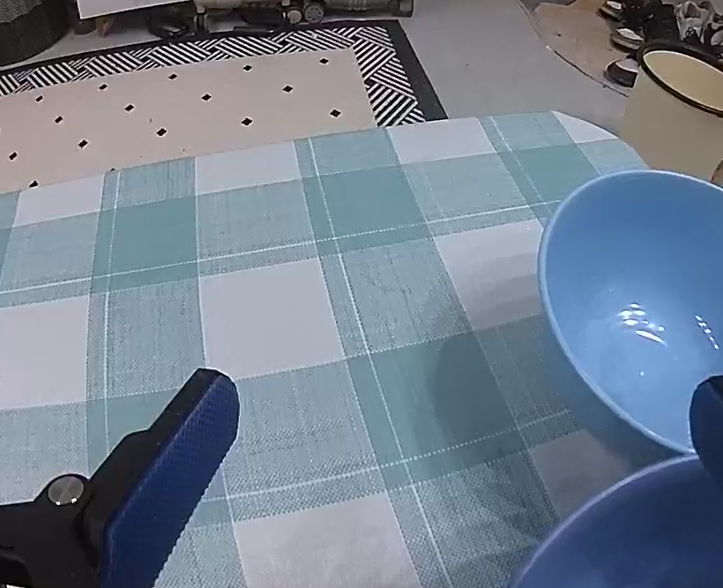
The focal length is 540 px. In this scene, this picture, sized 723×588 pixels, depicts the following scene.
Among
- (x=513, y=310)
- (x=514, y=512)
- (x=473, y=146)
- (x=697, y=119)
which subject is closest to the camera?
(x=514, y=512)

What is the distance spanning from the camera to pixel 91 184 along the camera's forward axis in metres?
0.448

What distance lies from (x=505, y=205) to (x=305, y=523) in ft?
0.960

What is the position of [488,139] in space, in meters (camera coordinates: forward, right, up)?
(0.491, 0.120, 0.147)

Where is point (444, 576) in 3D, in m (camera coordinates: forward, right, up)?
(0.275, 0.039, -0.162)

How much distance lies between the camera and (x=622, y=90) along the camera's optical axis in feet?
5.142

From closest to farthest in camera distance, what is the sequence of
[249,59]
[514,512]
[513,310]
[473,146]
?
[514,512] < [513,310] < [473,146] < [249,59]

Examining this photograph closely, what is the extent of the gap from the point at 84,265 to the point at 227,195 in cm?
13.5

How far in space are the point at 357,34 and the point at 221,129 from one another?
0.677 m

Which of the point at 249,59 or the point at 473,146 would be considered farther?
the point at 249,59

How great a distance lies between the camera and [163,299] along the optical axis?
1.211ft

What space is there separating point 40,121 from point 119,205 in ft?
4.606

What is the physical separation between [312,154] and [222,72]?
1.312 m

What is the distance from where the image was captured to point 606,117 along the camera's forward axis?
4.795 ft

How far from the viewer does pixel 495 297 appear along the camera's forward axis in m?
0.380

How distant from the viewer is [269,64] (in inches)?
63.68

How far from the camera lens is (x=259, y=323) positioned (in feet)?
1.198

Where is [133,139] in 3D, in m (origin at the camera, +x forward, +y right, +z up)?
(1.395, -0.663, 0.408)

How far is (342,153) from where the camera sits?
47.7 centimetres

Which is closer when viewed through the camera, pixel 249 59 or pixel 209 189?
pixel 209 189

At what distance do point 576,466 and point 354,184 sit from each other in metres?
0.283

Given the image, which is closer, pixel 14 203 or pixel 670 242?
pixel 670 242

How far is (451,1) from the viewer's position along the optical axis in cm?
194.6
